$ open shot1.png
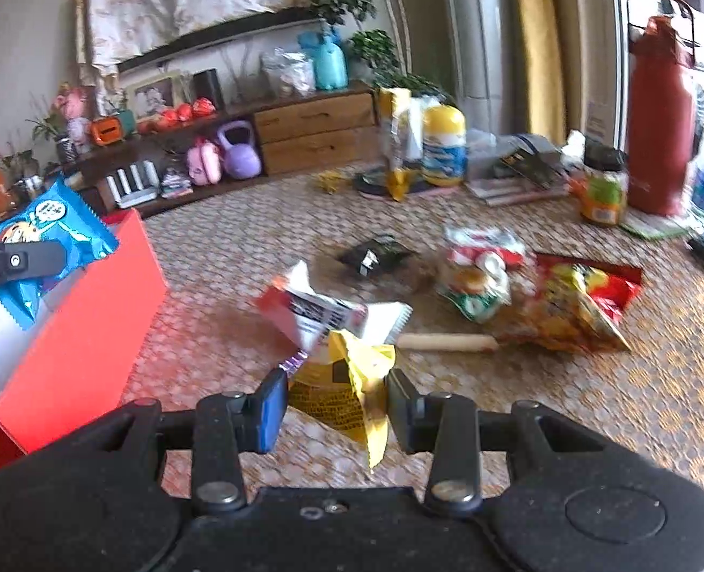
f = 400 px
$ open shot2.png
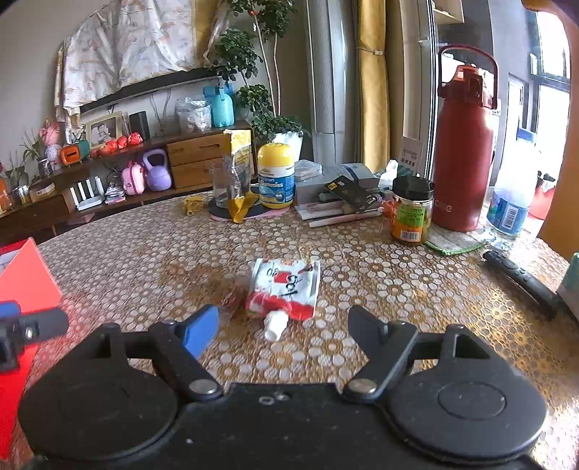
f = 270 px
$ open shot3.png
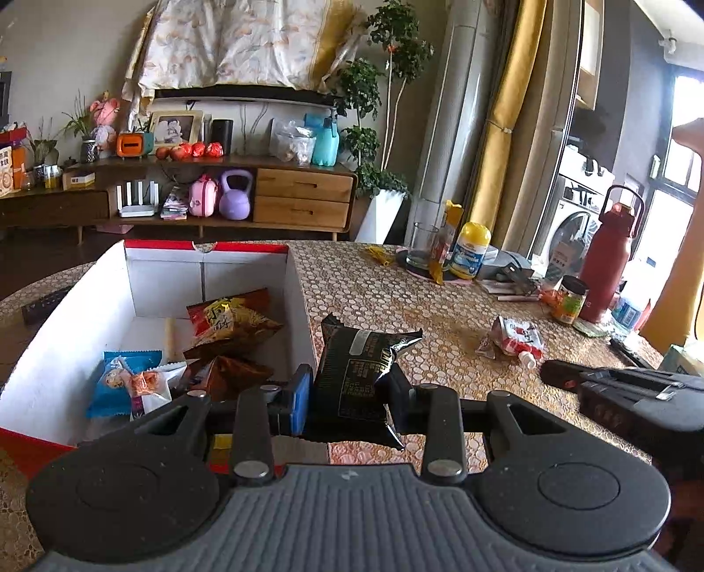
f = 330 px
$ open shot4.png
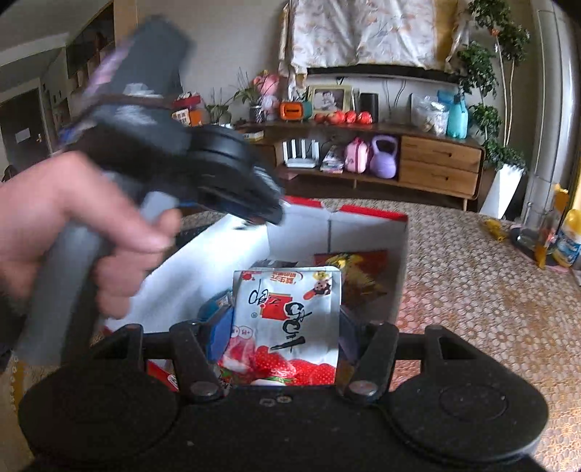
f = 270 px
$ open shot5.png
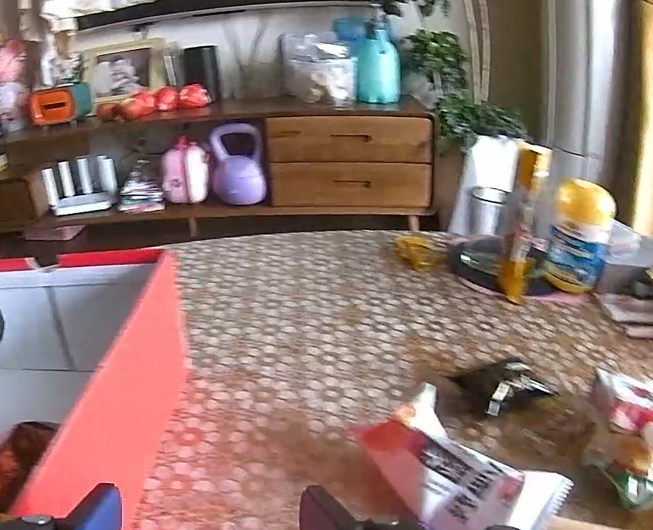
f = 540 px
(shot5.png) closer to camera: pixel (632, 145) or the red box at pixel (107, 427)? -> the red box at pixel (107, 427)
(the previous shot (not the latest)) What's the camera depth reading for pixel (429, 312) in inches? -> 11.5 inches
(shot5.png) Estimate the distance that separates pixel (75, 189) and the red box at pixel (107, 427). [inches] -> 69.6 inches
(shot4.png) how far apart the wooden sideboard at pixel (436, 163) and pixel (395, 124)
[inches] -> 15.8 inches
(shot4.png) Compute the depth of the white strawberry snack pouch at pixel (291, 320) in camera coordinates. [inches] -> 4.7 inches
